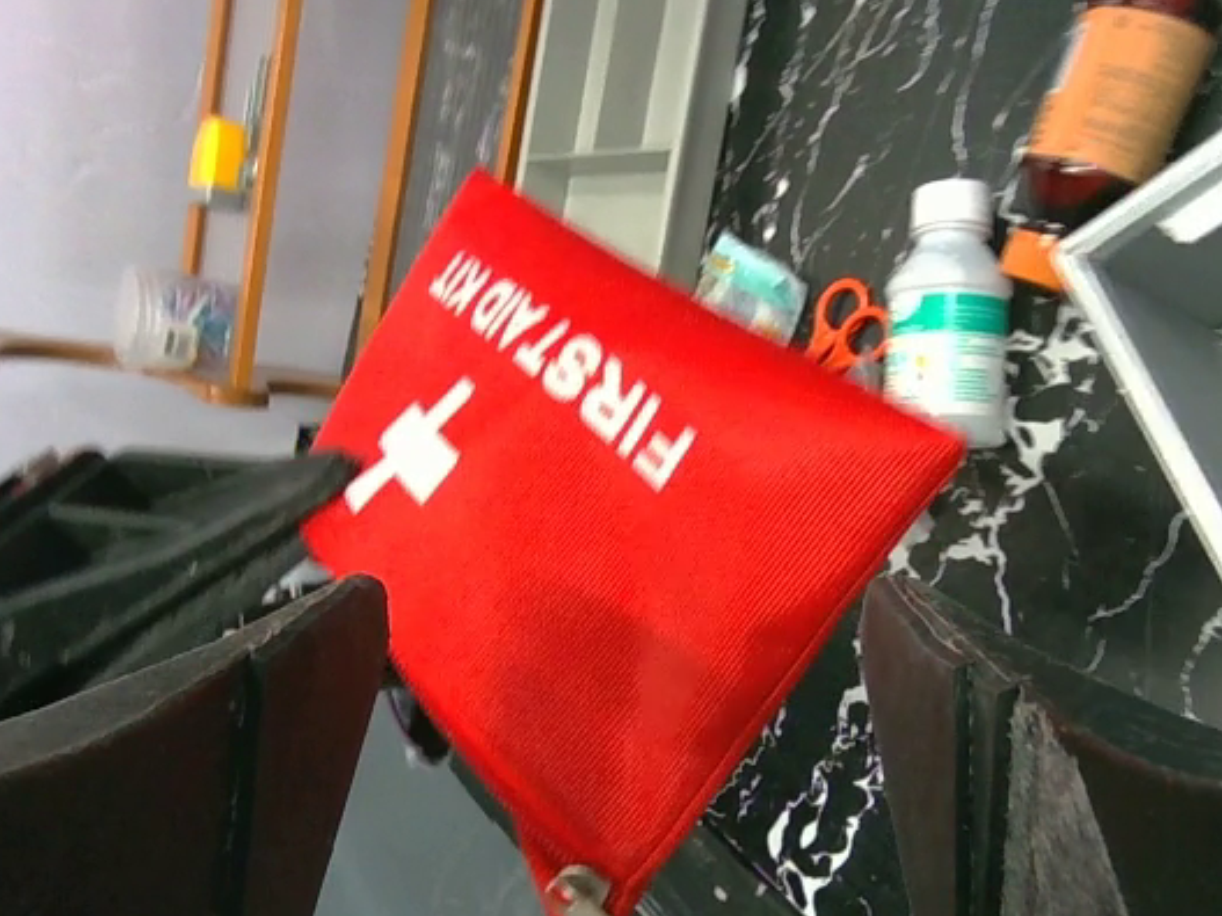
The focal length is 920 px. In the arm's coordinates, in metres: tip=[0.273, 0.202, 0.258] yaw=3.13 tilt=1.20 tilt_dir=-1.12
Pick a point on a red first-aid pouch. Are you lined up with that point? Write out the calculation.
Red first-aid pouch: at (620, 506)
Spot straight below the gripper: (720, 588)
Error right in the image ≈ -0.019 m
Error up in the image ≈ 0.016 m
Image right, in the arm's axes = (cos(yaw), sin(yaw)) = (cos(3.13), sin(3.13)) = (-1.000, 0.012)
Image up, in the arm's axes = (-sin(yaw), cos(yaw)) = (-0.012, -1.000)
Move = error right × image right + error up × image up = -0.019 × (-1.000, 0.012) + 0.016 × (-0.012, -1.000) = (0.019, -0.016) m
New position = tip + move = (0.273, 0.202) + (0.019, -0.016) = (0.292, 0.186) m
Distance to move = √(0.019² + (-0.016)²) = 0.025 m
Lined up (within 0.02 m)? 0.025 ≥ 0.02, so no
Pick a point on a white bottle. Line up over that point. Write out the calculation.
White bottle: at (951, 291)
Spot straight below the gripper: (720, 588)
Error right in the image ≈ -0.051 m, ignoring height (the point only appears right of the landing spot because of the viewpoint)
Error up in the image ≈ 0.106 m
Image right, in the arm's axes = (cos(yaw), sin(yaw)) = (cos(3.13), sin(3.13)) = (-1.000, 0.012)
Image up, in the arm's axes = (-sin(yaw), cos(yaw)) = (-0.012, -1.000)
Move = error right × image right + error up × image up = -0.051 × (-1.000, 0.012) + 0.106 × (-0.012, -1.000) = (0.050, -0.107) m
New position = tip + move = (0.273, 0.202) + (0.050, -0.107) = (0.323, 0.095) m
Distance to move = √(0.050² + (-0.107)²) = 0.118 m
Lined up to begin with (within 0.02 m)? 0.118 ≥ 0.02, so no
